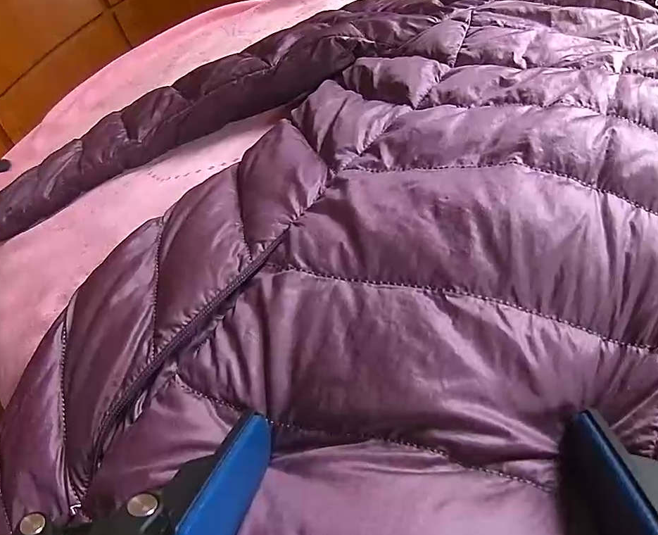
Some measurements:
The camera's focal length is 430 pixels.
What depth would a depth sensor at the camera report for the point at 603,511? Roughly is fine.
Around 7 centimetres.

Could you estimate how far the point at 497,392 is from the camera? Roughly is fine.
Its depth is about 9 centimetres.

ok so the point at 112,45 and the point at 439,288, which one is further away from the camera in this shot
I think the point at 112,45.

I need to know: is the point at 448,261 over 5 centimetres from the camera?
Yes

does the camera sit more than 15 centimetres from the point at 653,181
No

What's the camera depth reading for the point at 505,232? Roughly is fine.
That's 11 centimetres.

